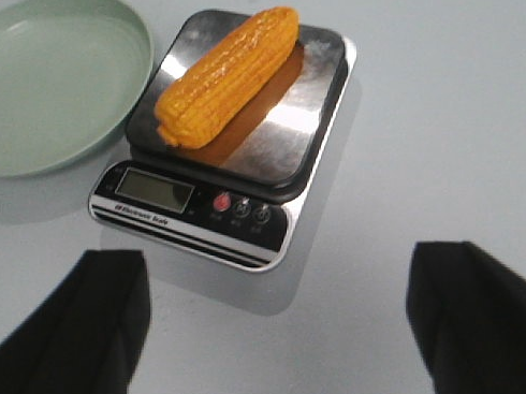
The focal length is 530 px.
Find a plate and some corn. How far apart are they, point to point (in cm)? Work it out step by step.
Plate: at (37, 87), depth ~ 45.7 cm
Corn: at (203, 99), depth ~ 33.8 cm
Difference in the image plane ~ 15.8 cm
Depth difference = 45.7 - 33.8 = 11.9 cm
Distance = sqrt(difference in the image plane**2 + depth difference**2) = sqrt(15.8**2 + 11.9**2) = 19.8 cm
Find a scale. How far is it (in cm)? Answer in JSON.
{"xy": [222, 201], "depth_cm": 35.4}
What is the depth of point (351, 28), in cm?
45.2
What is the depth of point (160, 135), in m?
0.375
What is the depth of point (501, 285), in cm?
9.6
